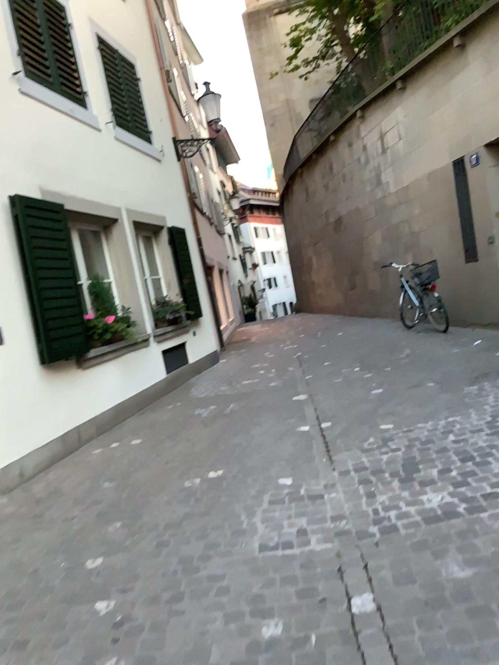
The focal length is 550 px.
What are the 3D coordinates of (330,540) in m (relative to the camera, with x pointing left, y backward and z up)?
(-0.41, -2.76, -1.07)

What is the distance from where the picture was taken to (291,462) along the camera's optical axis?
400cm

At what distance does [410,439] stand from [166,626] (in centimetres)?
229

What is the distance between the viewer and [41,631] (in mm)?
2363

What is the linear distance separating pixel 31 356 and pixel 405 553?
3581mm

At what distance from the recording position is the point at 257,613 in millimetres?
2242

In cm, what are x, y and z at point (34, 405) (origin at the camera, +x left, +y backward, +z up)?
(184, -474, -69)

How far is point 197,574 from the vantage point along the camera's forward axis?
8.61 feet

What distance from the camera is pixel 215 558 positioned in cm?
275

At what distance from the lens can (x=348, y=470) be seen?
3641 mm

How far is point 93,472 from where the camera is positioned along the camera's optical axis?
438 centimetres

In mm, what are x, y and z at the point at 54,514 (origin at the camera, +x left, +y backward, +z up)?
(1280, -3656, -1251)

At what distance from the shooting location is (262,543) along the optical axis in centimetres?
285

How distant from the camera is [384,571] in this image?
2.39 meters

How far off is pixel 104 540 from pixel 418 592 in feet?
5.85
